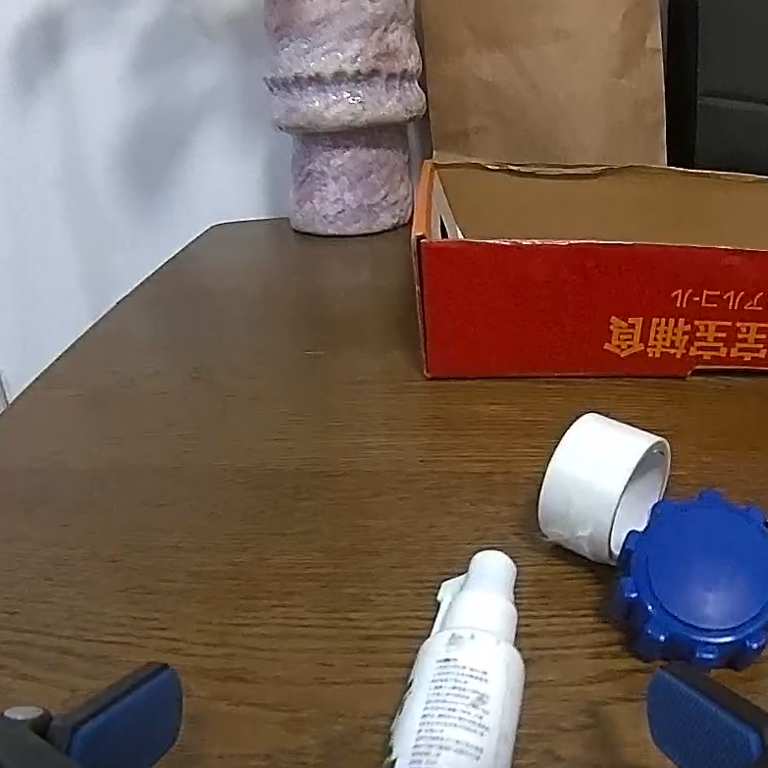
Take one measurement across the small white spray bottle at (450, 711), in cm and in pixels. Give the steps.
Actual size ≈ 2.8 cm
Opposite edges: (401, 702), (517, 724)
Size in pixels = √((517 - 401)² + (724 - 702)²) = 118 px
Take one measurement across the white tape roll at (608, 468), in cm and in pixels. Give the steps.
Actual size ≈ 4.2 cm
Opposite edges: (573, 550), (629, 426)
Size in pixels = √((629 - 573)² + (550 - 426)²) = 136 px
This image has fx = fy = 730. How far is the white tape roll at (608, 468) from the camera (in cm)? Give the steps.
Depth = focal length × actual size / size in pixels = 730 × 4.2 / 136 = 22.5 cm
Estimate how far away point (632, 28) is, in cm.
50.7
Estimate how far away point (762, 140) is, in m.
0.500
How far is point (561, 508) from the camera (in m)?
0.222
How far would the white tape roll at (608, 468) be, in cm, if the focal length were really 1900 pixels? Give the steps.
Depth = focal length × actual size / size in pixels = 1900 × 4.2 / 136 = 58.7 cm
